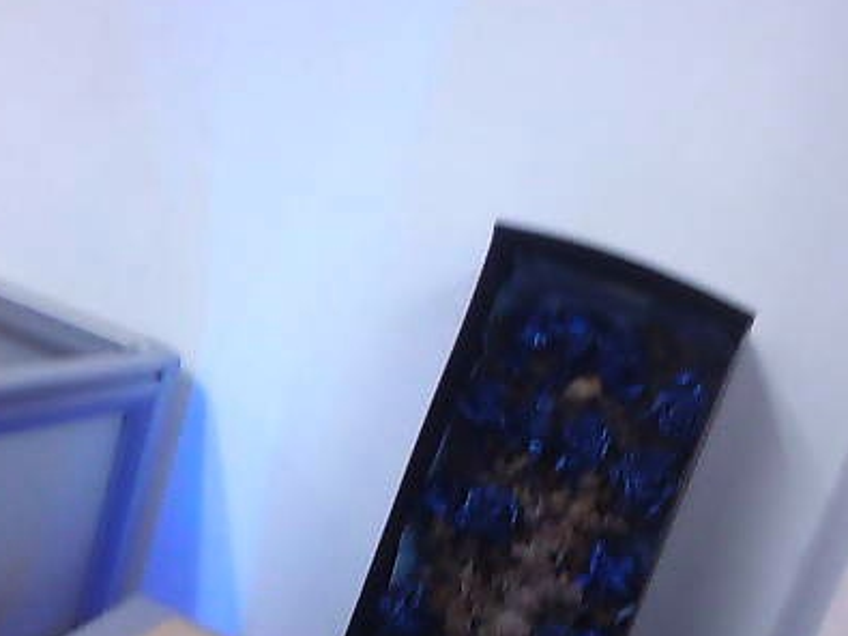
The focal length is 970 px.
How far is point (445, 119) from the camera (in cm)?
86.7
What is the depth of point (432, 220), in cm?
88.5
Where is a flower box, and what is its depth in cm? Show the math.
Location: (550, 508)
Opposite edges: (414, 451), (660, 546)
Apparent size = √((660 − 414)² + (546 − 451)²) = 264 px
Real size ≈ 21.1 cm
Depth = focal length × real size ÷ apparent size = 970 × 21.1 ÷ 264 = 77.5 cm
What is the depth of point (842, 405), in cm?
81.0
